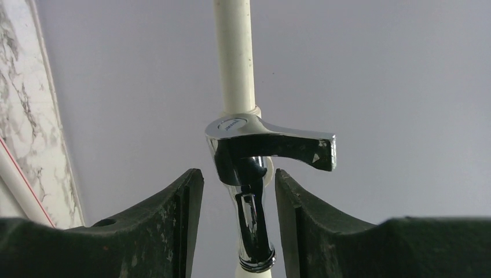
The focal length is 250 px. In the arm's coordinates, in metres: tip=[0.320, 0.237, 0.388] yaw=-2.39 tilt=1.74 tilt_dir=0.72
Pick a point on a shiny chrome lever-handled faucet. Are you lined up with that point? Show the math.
Shiny chrome lever-handled faucet: at (249, 174)
Where the gripper would land if lowered straight down: left of the picture
Gap right in the picture ≈ 0.016 m
Gap up in the picture ≈ -0.021 m
Picture right, in the arm's axes = (cos(yaw), sin(yaw)) = (cos(-2.39), sin(-2.39)) = (-0.731, -0.683)
Picture up, in the arm's axes = (-sin(yaw), cos(yaw)) = (0.683, -0.731)
Move = gap right * picture right + gap up * picture up = 0.016 * (-0.731, -0.683) + (-0.021) * (0.683, -0.731) = (-0.026, 0.004) m
Target = tip + move = (0.320, 0.237) + (-0.026, 0.004) = (0.294, 0.241) m
Distance to move = sqrt((-0.026)^2 + 0.004^2) = 0.026 m
Lined up (within 0.02 m)? 0.026 >= 0.02, so no
